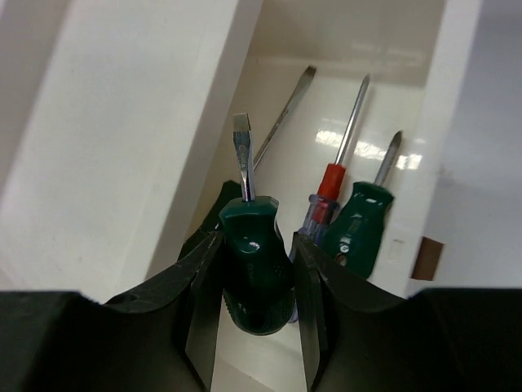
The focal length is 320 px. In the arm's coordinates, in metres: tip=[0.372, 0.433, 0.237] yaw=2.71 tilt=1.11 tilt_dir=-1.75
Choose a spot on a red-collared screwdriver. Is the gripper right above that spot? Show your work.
Red-collared screwdriver: pixel (326, 192)
Spot straight below the gripper: (258, 239)
Offset right in the picture ≈ 0.018 m
Offset up in the picture ≈ 0.030 m
Picture right, in the arm's axes = (cos(yaw), sin(yaw)) = (cos(2.71), sin(2.71)) = (-0.908, 0.418)
Picture up, in the arm's axes = (-sin(yaw), cos(yaw)) = (-0.418, -0.908)
Move = offset right × picture right + offset up × picture up = 0.018 × (-0.908, 0.418) + 0.030 × (-0.418, -0.908) = (-0.029, -0.020) m
New position = tip + move = (0.372, 0.433) + (-0.029, -0.020) = (0.343, 0.413) m
Length of the move = √((-0.029)² + (-0.020)²) = 0.035 m
Lined up (within 0.02 m)? 0.035 ≥ 0.02, so no
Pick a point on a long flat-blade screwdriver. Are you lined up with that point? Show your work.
Long flat-blade screwdriver: pixel (282, 119)
Spot straight below the gripper: (258, 239)
Offset right in the picture ≈ -0.016 m, ignoring height (the point only appears right of the landing spot because of the viewpoint)
Offset up in the picture ≈ 0.090 m
Picture right, in the arm's axes = (cos(yaw), sin(yaw)) = (cos(2.71), sin(2.71)) = (-0.908, 0.418)
Picture up, in the arm's axes = (-sin(yaw), cos(yaw)) = (-0.418, -0.908)
Move = offset right × picture right + offset up × picture up = -0.016 × (-0.908, 0.418) + 0.090 × (-0.418, -0.908) = (-0.023, -0.088) m
New position = tip + move = (0.372, 0.433) + (-0.023, -0.088) = (0.349, 0.345) m
Length of the move = √((-0.023)² + (-0.088)²) = 0.091 m
Lined up (within 0.02 m)? 0.091 ≥ 0.02, so no
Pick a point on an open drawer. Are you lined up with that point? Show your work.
Open drawer: pixel (431, 123)
Spot straight below the gripper: (258, 239)
Offset right in the picture ≈ 0.076 m
Offset up in the picture ≈ 0.044 m
Picture right, in the arm's axes = (cos(yaw), sin(yaw)) = (cos(2.71), sin(2.71)) = (-0.908, 0.418)
Picture up, in the arm's axes = (-sin(yaw), cos(yaw)) = (-0.418, -0.908)
Move = offset right × picture right + offset up × picture up = 0.076 × (-0.908, 0.418) + 0.044 × (-0.418, -0.908) = (-0.087, -0.008) m
New position = tip + move = (0.372, 0.433) + (-0.087, -0.008) = (0.285, 0.425) m
Length of the move = √((-0.087)² + (-0.008)²) = 0.087 m
Lined up (within 0.02 m)? 0.087 ≥ 0.02, so no
